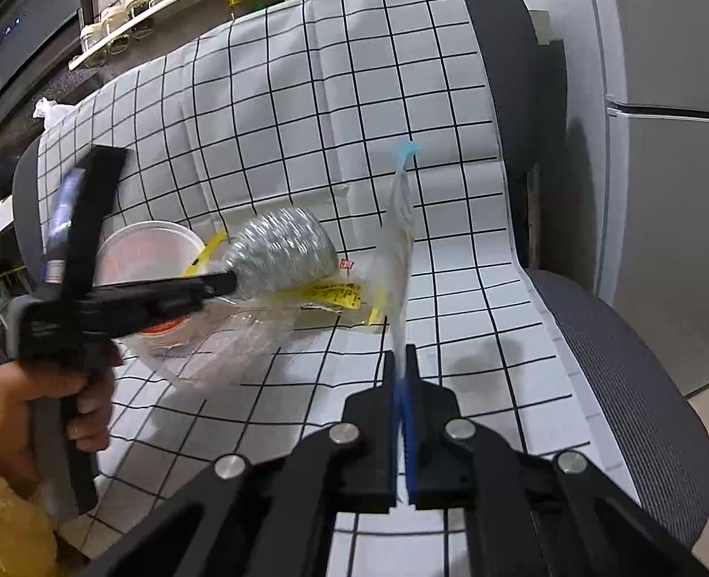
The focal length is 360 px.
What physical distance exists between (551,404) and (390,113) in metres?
0.300

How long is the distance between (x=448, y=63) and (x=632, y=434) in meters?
0.359

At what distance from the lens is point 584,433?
16.2 cm

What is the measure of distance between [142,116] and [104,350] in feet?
1.133

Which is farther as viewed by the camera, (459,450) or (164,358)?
(164,358)

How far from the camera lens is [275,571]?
4.3 centimetres

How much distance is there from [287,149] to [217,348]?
0.216 meters

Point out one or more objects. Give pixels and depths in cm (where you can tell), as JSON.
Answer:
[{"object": "fridge", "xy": [696, 127]}, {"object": "foil", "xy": [281, 252], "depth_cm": 27.8}, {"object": "range hood", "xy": [16, 39]}, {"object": "grey office chair", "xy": [627, 378], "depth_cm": 18.1}, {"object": "checkered cloth", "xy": [301, 114], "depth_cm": 34.5}]

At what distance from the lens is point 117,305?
14.5cm

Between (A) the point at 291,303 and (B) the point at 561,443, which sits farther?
(A) the point at 291,303

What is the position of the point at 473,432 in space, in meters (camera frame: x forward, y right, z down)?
(0.075, 0.027, 0.034)

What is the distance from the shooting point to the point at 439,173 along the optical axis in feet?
1.122

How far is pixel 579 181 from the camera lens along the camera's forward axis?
0.419 m

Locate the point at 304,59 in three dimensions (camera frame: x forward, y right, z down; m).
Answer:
(0.327, -0.060, -0.244)

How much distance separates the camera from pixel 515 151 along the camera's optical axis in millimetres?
323

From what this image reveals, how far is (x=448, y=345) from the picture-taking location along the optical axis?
0.271 meters

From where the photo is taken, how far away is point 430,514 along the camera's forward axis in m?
0.157

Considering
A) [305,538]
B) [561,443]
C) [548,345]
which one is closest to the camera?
[305,538]
